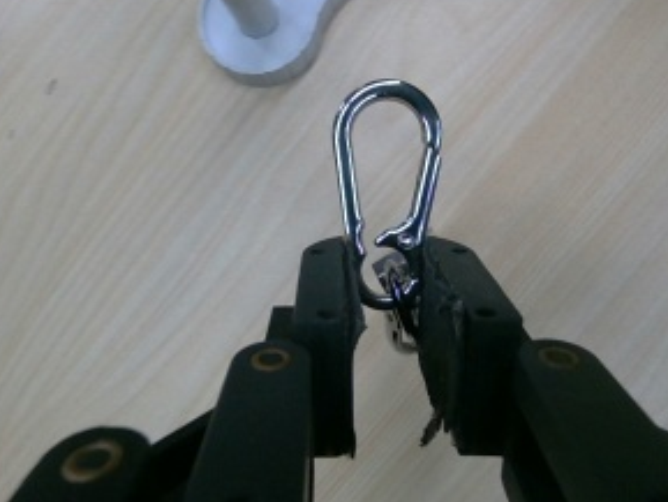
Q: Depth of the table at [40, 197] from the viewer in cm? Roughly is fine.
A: 27 centimetres
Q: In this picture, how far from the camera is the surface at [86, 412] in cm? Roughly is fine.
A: 26 centimetres
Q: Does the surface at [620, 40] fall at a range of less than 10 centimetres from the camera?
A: No
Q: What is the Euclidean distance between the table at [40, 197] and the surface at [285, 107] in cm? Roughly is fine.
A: 14 centimetres
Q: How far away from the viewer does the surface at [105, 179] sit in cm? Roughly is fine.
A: 26 centimetres
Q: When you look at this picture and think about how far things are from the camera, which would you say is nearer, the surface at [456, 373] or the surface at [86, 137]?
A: The surface at [456, 373]
